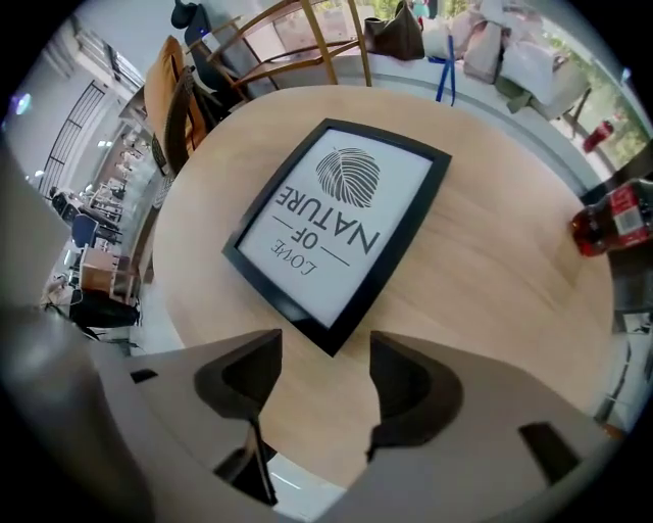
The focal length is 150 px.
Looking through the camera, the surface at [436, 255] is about 10.4 centimetres away.
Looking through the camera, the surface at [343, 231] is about 11.2 centimetres away.
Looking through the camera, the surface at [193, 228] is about 19.2 centimetres away.
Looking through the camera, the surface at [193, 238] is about 18.6 centimetres away.
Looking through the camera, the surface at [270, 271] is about 12.5 centimetres away.
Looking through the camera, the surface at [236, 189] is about 18.2 centimetres away.
